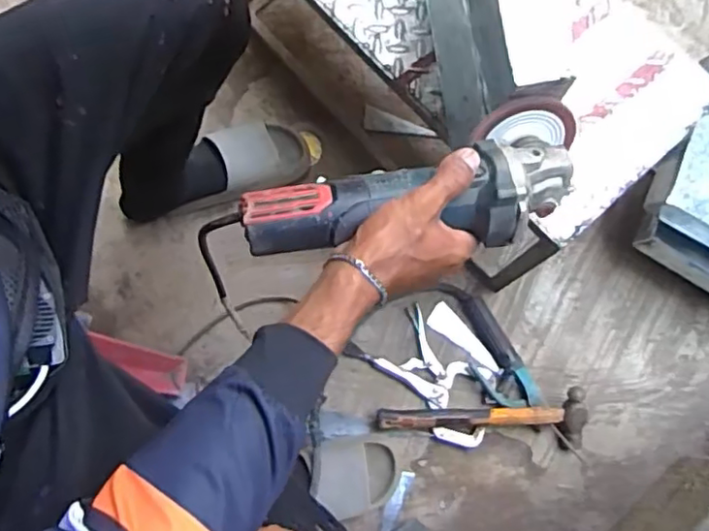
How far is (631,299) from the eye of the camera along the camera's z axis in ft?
3.357

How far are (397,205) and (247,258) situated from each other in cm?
63.6

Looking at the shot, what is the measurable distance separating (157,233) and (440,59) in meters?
0.558

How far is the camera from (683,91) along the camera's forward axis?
30.06 inches

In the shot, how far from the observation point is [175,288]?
1.034 m

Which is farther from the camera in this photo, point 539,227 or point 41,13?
point 539,227

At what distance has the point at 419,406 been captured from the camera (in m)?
0.987

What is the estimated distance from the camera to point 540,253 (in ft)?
2.610

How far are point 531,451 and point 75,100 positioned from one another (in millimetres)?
810

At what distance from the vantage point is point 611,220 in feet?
3.395

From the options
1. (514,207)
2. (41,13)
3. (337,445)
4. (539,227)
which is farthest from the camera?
(337,445)

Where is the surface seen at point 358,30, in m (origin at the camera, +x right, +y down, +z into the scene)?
(0.005, -0.299, 0.783)

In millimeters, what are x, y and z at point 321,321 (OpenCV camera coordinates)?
(-22, 38, 418)

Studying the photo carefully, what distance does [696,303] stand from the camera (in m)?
1.024

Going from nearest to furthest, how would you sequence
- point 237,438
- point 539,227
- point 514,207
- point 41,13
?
point 237,438 → point 514,207 → point 41,13 → point 539,227

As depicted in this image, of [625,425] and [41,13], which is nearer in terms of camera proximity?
[41,13]

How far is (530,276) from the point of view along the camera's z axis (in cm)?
103.3

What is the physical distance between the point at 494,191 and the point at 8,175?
0.402 m

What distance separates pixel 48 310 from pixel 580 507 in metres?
0.860

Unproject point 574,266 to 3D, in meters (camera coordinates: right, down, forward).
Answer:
(0.371, 0.002, 1.038)

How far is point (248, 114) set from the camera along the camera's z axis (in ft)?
3.625

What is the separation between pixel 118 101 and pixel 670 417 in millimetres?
935
